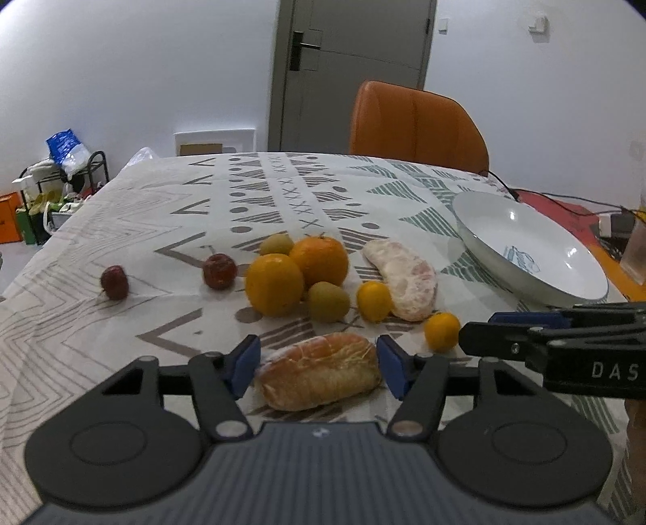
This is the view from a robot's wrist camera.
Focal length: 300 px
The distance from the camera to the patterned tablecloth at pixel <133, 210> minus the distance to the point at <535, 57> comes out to -16.4 inches.
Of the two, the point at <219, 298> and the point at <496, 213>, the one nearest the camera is the point at <219, 298>.
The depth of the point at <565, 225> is 17.7 inches.
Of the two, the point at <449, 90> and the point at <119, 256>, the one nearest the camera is the point at <119, 256>.
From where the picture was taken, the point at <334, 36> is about 49.4 inches away.
